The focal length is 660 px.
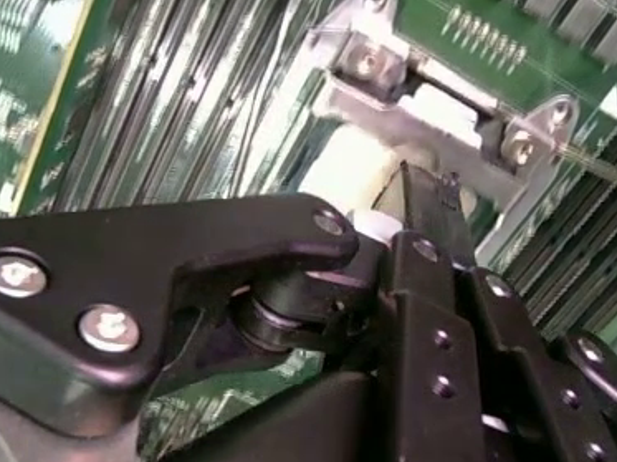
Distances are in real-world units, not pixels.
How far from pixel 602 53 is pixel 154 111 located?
11.1 centimetres

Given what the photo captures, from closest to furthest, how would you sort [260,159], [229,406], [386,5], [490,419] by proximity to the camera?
1. [490,419]
2. [386,5]
3. [260,159]
4. [229,406]

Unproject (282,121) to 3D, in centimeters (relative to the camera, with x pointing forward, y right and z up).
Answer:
(17.0, -0.6, 2.8)

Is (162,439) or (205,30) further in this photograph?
(162,439)

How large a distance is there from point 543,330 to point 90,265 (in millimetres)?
154

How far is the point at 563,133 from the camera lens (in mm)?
166

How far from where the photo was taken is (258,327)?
0.11m

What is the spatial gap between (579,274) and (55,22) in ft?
0.51

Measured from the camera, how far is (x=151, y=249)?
0.09 metres

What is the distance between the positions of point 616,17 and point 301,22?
0.242 ft

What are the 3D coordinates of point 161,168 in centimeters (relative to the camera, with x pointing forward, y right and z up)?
(17.8, -3.9, 1.7)

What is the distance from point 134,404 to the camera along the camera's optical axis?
0.235 ft

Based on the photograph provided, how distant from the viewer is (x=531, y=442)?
8.5cm

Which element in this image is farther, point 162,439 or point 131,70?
point 162,439

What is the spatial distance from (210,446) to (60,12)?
0.427 feet

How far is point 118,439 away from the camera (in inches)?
2.85

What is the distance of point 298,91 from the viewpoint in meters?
0.17

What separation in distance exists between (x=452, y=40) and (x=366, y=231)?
5.8 centimetres

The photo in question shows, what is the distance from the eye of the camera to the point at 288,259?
0.10 meters

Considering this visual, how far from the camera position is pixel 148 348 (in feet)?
0.24

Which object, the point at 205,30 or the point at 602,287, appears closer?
the point at 205,30

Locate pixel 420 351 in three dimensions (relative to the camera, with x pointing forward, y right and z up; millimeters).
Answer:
(86, 15, -16)

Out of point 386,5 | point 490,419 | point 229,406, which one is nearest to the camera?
point 490,419
